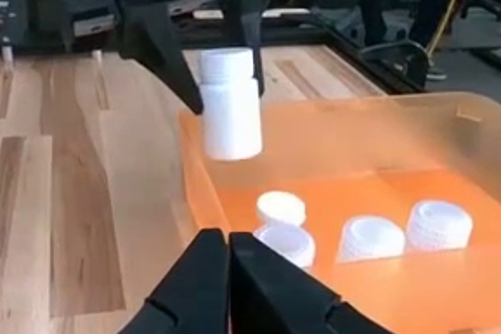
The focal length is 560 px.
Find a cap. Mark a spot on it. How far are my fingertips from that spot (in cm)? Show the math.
Where the fingertips would meet: pixel (234, 251), depth ≈ 10.9 cm
Cap: pixel (221, 63), depth ≈ 36.0 cm
Ahead = object depth − fingertip depth = 36.0 − 10.9 = 25.1 cm
Right of the fingertips ≈ 1.6 cm
Down from the fingertips ≈ -7.8 cm
Distance = √(ahead² + right² + down²) = √(25.1² + 1.6² + (-7.8)²) = 26.3 cm
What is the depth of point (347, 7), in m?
3.055
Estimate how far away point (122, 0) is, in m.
0.368
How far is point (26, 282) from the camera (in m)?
0.346
